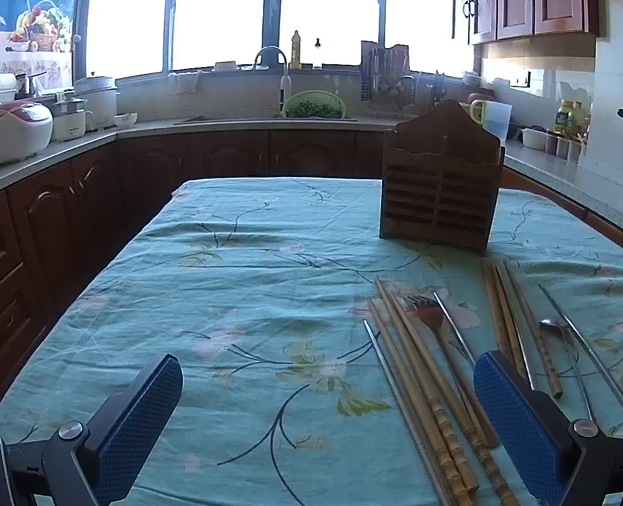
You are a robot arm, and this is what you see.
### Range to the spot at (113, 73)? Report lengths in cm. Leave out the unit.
180.1

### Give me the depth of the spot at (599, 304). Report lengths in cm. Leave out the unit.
30.1

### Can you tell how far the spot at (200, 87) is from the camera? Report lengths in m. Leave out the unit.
1.754

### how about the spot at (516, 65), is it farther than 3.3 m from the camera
No

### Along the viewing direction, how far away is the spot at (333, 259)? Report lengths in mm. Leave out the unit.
393

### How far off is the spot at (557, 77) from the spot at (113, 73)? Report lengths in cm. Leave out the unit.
250.7

